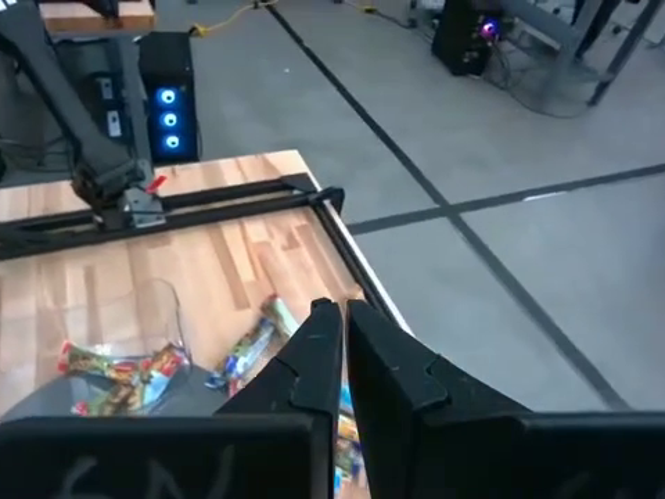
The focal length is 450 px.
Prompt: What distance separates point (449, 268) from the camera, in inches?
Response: 80.7 inches

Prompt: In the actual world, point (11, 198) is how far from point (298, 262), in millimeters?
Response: 534 millimeters

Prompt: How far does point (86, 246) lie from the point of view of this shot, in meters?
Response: 0.744 meters

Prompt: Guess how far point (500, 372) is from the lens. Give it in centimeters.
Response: 170.8 centimeters

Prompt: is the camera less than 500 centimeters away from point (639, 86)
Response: Yes

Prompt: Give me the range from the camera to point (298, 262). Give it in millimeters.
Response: 793 millimeters

